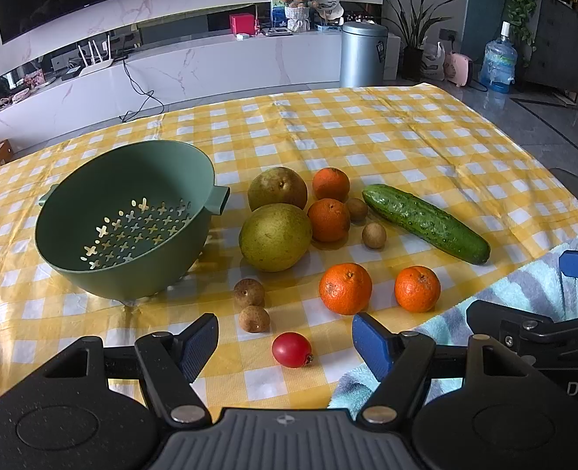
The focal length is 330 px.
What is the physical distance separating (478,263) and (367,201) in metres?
0.144

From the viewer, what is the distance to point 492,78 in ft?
6.385

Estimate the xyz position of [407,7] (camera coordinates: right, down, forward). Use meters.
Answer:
(0.813, -1.561, 1.731)

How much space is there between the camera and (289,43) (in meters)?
1.579

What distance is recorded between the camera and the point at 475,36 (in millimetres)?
1953

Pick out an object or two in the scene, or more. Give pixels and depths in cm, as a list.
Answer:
- cherry tomato (292,350): 24.0 cm
- cucumber (425,222): 32.6 cm
- empty green colander (125,229): 36.4 cm
- teal striped towel (546,281): 18.5 cm

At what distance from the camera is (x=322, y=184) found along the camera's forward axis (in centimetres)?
37.7

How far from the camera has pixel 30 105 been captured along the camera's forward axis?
1.310 m

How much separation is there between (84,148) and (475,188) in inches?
26.80

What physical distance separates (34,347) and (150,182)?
24.2 centimetres

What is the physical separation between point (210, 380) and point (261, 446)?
0.705ft

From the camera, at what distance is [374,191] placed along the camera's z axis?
0.358 m

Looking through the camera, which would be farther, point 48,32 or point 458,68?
point 458,68

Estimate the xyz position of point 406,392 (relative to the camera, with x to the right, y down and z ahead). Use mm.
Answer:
(27, 36, 66)

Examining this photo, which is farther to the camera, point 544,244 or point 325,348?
point 544,244

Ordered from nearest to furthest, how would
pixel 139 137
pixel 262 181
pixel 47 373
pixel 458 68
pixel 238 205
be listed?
pixel 47 373, pixel 262 181, pixel 238 205, pixel 139 137, pixel 458 68

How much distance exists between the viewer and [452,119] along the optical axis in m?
0.573

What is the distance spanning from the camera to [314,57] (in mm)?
1666
